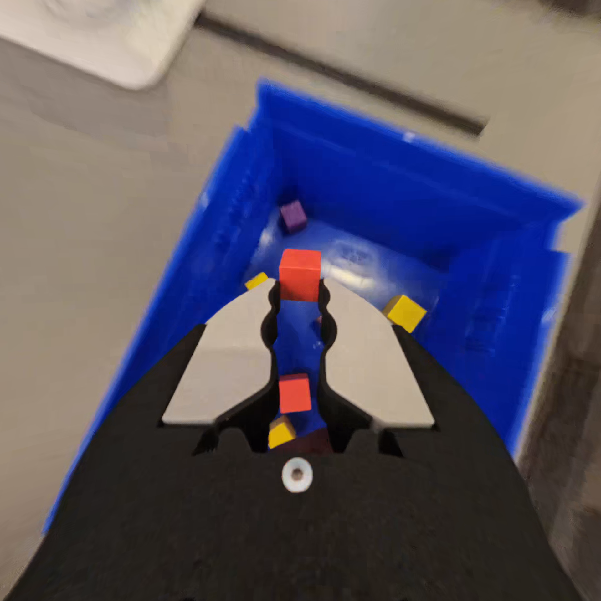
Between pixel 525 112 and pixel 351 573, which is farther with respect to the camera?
pixel 525 112

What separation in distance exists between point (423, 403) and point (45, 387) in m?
0.320

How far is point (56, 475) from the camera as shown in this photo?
0.743 ft

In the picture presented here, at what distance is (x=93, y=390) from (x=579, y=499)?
1543mm

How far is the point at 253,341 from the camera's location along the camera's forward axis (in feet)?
0.284

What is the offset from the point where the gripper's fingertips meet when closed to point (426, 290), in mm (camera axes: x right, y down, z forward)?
(124, 0, 104)

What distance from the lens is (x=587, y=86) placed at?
0.277 meters

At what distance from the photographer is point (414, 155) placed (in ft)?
0.534

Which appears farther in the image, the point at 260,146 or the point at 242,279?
the point at 242,279

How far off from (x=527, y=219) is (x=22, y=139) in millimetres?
458

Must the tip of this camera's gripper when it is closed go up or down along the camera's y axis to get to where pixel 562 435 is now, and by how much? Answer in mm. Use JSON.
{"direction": "down", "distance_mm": 516}

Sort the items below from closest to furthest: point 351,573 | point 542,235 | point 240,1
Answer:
point 351,573 → point 542,235 → point 240,1

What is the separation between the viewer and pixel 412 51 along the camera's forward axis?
27.9 cm

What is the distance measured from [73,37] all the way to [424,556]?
46.8cm

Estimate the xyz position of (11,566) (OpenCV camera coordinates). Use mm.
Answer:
(-252, 232, 220)

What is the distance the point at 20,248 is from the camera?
9.64 inches

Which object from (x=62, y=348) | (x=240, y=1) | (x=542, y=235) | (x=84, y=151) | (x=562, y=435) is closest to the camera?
(x=542, y=235)

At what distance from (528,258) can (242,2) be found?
1.279 feet

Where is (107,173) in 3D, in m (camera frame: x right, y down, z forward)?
(-0.195, -0.128, 0.255)

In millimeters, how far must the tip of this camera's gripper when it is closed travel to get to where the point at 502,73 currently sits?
355

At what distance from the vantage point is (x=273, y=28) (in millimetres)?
278

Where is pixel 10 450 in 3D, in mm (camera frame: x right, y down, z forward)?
(-261, 135, 228)

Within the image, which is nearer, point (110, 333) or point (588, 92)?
point (110, 333)

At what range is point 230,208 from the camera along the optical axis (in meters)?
0.175

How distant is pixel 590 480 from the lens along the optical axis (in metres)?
0.931

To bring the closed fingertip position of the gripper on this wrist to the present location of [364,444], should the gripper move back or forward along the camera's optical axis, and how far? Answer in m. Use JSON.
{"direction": "back", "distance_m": 0.086}

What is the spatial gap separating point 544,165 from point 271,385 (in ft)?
1.210
